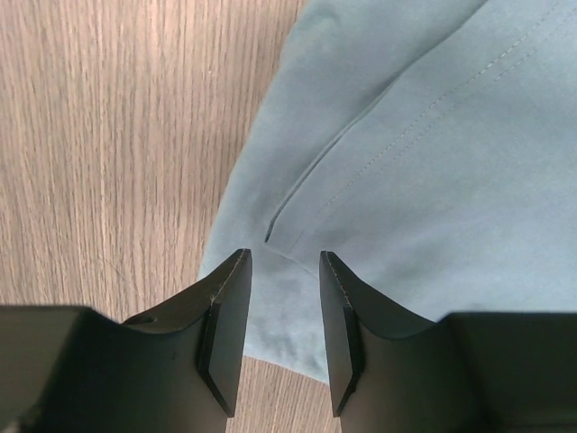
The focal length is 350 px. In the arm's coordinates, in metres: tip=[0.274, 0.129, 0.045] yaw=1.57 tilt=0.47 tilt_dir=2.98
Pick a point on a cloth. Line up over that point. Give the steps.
Cloth: at (409, 151)
Going straight down, the gripper lands at: (279, 226)
Gap right in the picture ≈ 0.059 m
Gap up in the picture ≈ 0.040 m
Picture right, in the arm's axes = (cos(yaw), sin(yaw)) = (cos(1.57), sin(1.57)) = (0.001, 1.000)
Picture up, in the arm's axes = (-sin(yaw), cos(yaw)) = (-1.000, 0.001)
Move = gap right · picture right + gap up · picture up = 0.059 · (0.001, 1.000) + 0.040 · (-1.000, 0.001) = (-0.040, 0.059) m
New position = tip + move = (0.274, 0.129) + (-0.040, 0.059) = (0.234, 0.188) m
Length of the move = √((-0.040)² + 0.059²) = 0.071 m
Lined up before the move (within 0.02 m)? 0.071 ≥ 0.02, so no
